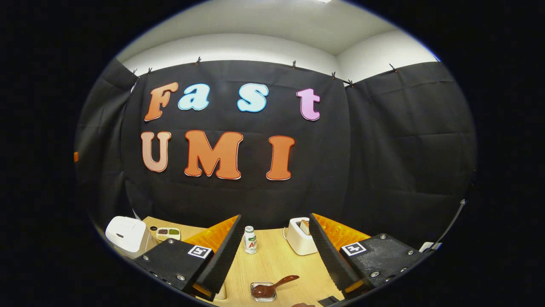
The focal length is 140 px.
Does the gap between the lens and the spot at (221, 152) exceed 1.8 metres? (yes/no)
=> No
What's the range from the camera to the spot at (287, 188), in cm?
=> 85.6 centimetres
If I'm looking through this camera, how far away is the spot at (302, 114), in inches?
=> 34.1 inches
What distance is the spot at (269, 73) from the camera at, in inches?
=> 32.0 inches
